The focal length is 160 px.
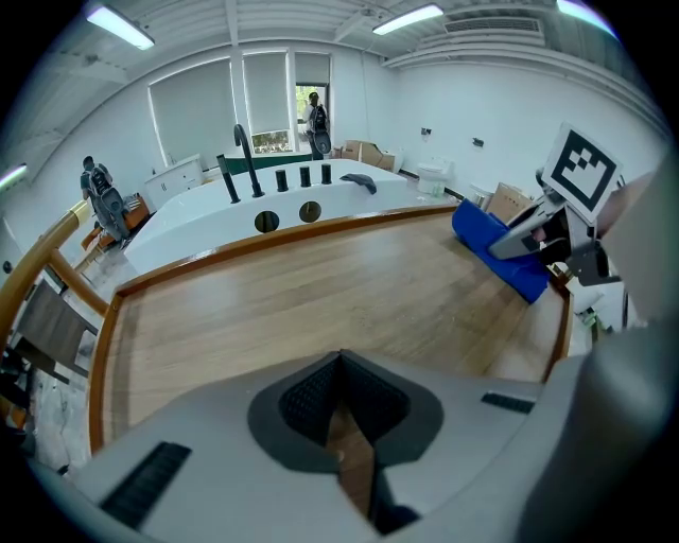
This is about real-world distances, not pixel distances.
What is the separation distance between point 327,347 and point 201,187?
1322 millimetres

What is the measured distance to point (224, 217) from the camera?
1.772 feet

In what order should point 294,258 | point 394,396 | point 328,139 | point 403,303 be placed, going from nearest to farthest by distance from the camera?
point 394,396 < point 403,303 < point 294,258 < point 328,139

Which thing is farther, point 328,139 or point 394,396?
point 328,139

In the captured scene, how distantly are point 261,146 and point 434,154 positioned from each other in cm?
343.6

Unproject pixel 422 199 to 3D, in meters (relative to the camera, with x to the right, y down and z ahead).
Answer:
(1.280, -1.107, 2.156)

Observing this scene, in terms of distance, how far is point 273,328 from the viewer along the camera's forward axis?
0.119m

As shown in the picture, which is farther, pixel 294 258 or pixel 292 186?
pixel 292 186

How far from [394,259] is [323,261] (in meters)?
0.078

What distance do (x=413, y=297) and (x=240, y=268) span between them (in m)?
0.179

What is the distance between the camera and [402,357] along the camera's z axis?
0.350ft

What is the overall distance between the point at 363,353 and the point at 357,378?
0.086ft

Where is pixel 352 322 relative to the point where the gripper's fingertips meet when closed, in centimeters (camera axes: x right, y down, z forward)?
(0.3, -1.3, 1.5)

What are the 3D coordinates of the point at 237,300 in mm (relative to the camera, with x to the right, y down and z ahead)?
(-93, 26, 133)

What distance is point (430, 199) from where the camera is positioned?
7.199 feet

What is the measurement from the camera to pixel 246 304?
0.131 metres

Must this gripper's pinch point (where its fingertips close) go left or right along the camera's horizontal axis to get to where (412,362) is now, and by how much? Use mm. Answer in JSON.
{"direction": "right", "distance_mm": 47}

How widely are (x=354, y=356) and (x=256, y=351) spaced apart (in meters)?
0.074

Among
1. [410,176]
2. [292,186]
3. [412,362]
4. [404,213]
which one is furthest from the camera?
[410,176]

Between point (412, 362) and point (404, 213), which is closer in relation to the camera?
point (412, 362)

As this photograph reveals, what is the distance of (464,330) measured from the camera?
11.8 centimetres

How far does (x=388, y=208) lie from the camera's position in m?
0.892

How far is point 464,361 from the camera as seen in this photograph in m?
0.101

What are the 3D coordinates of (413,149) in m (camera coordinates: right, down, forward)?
(1.576, -2.614, 2.713)

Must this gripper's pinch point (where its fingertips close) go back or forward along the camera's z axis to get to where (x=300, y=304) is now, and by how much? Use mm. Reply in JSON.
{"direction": "forward", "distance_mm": 24}

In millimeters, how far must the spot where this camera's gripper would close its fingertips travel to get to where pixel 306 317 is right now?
42

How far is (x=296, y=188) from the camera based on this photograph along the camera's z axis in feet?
2.085
